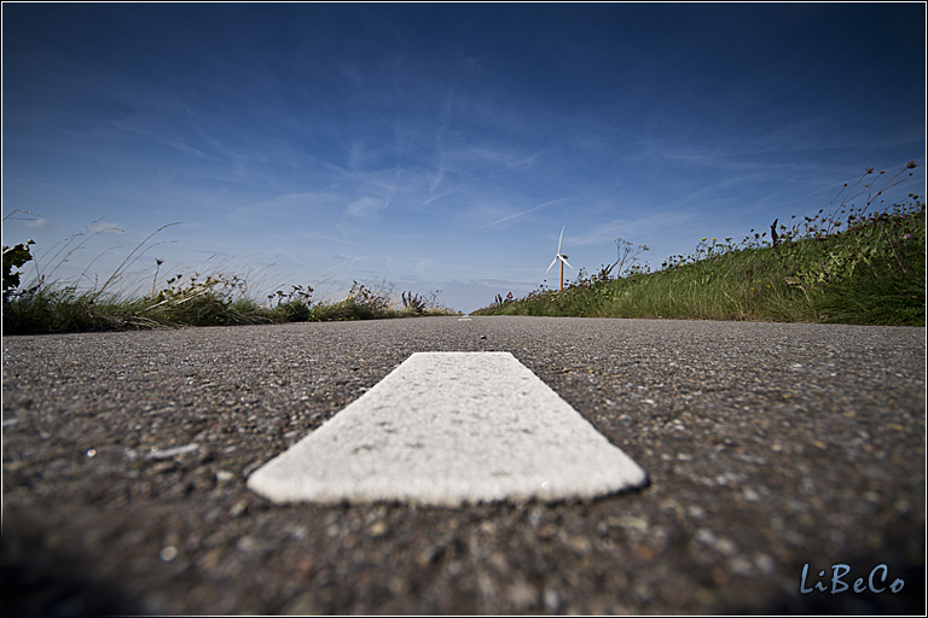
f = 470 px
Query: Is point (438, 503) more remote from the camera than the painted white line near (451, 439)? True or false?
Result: False.
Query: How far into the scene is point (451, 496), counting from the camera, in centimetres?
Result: 10.4cm.
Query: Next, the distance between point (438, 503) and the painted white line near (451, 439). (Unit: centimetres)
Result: 2.9cm.
